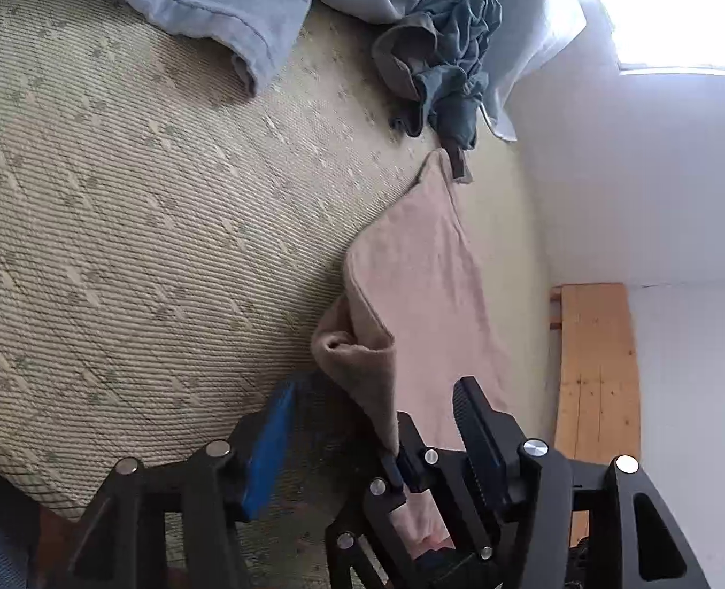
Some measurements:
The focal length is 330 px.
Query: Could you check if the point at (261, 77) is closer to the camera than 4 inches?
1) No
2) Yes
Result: 1)
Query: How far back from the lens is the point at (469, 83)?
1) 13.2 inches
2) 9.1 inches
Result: 1)
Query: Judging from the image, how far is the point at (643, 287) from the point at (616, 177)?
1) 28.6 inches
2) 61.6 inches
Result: 1)
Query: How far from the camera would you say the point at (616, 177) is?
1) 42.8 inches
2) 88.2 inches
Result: 1)
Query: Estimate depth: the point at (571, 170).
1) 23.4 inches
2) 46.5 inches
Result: 2)
